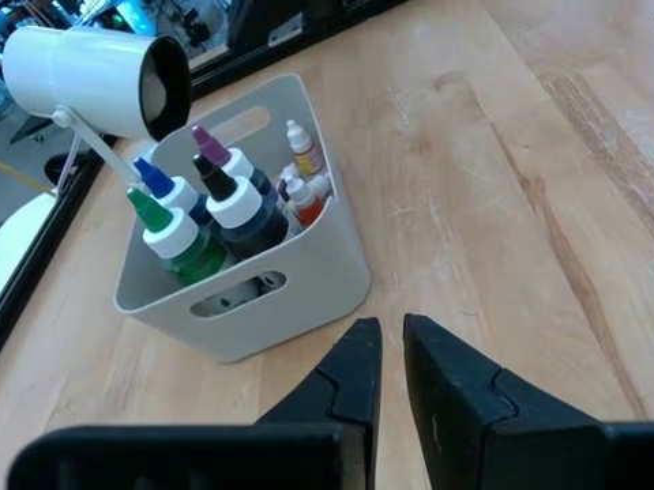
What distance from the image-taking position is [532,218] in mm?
267

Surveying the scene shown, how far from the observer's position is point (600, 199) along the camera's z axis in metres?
0.254

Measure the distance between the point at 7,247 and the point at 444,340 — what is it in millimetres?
1464

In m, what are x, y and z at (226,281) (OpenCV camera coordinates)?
(-0.052, 0.019, 0.231)

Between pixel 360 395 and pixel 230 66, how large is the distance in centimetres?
62.8

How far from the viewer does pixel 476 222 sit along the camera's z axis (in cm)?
28.4

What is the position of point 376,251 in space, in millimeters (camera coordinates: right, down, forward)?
(35, 4, 307)

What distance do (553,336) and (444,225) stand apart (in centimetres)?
10.5

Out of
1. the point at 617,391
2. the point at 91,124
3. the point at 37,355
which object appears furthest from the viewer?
the point at 91,124

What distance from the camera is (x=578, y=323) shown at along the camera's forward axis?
0.704 feet

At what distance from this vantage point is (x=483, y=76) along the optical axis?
383 millimetres

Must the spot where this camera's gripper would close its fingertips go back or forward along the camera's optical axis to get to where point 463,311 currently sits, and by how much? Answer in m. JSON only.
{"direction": "forward", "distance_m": 0.139}

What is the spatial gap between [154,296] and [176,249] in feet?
0.190

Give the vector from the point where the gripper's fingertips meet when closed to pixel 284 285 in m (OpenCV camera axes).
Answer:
(-0.039, 0.002, 0.141)

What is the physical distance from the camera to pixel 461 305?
0.251 m

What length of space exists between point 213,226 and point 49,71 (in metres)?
0.311

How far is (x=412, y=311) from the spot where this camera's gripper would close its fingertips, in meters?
0.159

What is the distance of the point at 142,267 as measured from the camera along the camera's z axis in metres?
0.288

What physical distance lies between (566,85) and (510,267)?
0.175 m

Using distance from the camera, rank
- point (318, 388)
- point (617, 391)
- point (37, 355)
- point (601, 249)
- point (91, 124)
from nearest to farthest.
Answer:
1. point (318, 388)
2. point (617, 391)
3. point (601, 249)
4. point (37, 355)
5. point (91, 124)

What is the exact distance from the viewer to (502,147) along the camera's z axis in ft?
1.039

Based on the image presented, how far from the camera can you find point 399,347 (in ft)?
0.824

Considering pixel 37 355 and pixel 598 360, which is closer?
pixel 598 360

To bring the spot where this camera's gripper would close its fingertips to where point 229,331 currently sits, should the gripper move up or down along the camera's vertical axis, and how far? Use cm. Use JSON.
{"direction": "down", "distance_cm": 3.0}

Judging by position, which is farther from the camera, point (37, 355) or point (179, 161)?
point (37, 355)

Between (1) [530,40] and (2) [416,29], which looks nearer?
(1) [530,40]

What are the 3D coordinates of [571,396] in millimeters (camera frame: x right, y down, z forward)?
(112, 70, 195)
